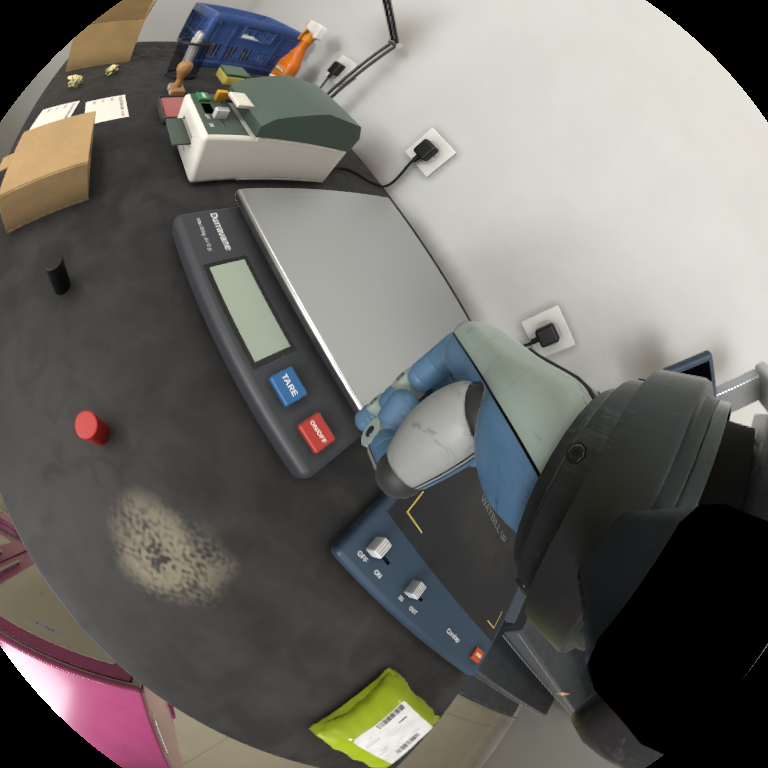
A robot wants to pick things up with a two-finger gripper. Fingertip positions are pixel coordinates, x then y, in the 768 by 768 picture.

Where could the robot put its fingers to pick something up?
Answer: [[43, 294], [78, 269]]

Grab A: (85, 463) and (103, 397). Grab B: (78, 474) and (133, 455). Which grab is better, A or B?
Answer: A

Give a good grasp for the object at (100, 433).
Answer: [[87, 456], [107, 406]]

